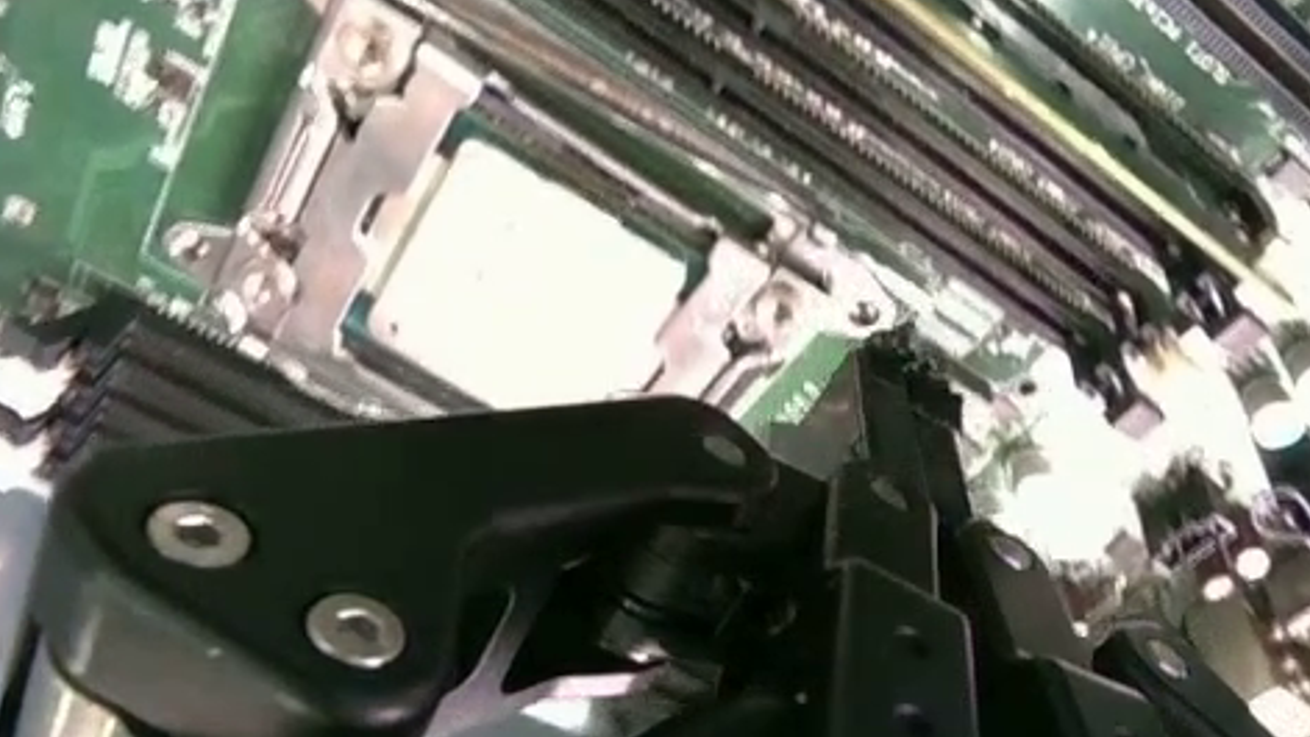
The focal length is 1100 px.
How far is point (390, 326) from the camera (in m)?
0.177
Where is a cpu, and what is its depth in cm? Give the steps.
Location: (532, 273)
Edge pixels: (412, 228), (649, 368)
Size in pixels = sqrt((649 - 412)**2 + (368 - 228)**2) = 275 px
Physical size ~ 4.2 cm
Distance = focal length * physical size / size in pixels = 1100 * 4.2 / 275 = 16.8 cm
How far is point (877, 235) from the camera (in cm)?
17.2
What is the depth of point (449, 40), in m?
0.150
